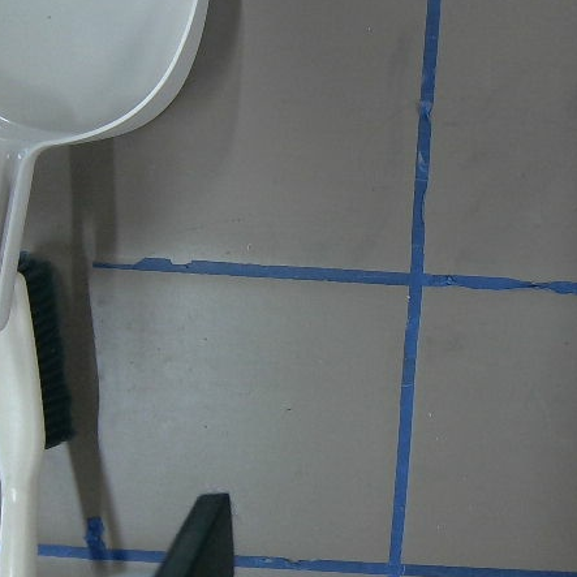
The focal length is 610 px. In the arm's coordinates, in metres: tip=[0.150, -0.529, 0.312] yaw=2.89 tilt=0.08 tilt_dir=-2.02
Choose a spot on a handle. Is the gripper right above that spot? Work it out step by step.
Handle: pixel (5, 177)
Where the gripper would land: (377, 344)
Offset right in the image: about -0.241 m
Offset up in the image: about 0.125 m
Image right, in the arm's axes = (cos(yaw), sin(yaw)) = (cos(2.89), sin(2.89)) = (-0.969, 0.249)
Image up, in the arm's axes = (-sin(yaw), cos(yaw)) = (-0.249, -0.969)
Move = offset right * image right + offset up * image up = -0.241 * (-0.969, 0.249) + 0.125 * (-0.249, -0.969) = (0.202, -0.181) m
New position = tip + move = (0.150, -0.529) + (0.202, -0.181) = (0.352, -0.710) m
Length of the move = sqrt(0.202^2 + (-0.181)^2) = 0.271 m
Lined up (within 0.02 m)? 0.271 >= 0.02, so no
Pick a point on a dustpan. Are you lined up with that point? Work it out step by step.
Dustpan: pixel (64, 57)
Where the gripper would land: (377, 344)
Offset right in the image: about -0.227 m
Offset up in the image: about 0.220 m
Image right, in the arm's axes = (cos(yaw), sin(yaw)) = (cos(2.89), sin(2.89)) = (-0.969, 0.249)
Image up, in the arm's axes = (-sin(yaw), cos(yaw)) = (-0.249, -0.969)
Move = offset right * image right + offset up * image up = -0.227 * (-0.969, 0.249) + 0.220 * (-0.249, -0.969) = (0.165, -0.270) m
New position = tip + move = (0.150, -0.529) + (0.165, -0.270) = (0.315, -0.799) m
Length of the move = sqrt(0.165^2 + (-0.270)^2) = 0.316 m
Lined up (within 0.02 m)? 0.316 >= 0.02, so no
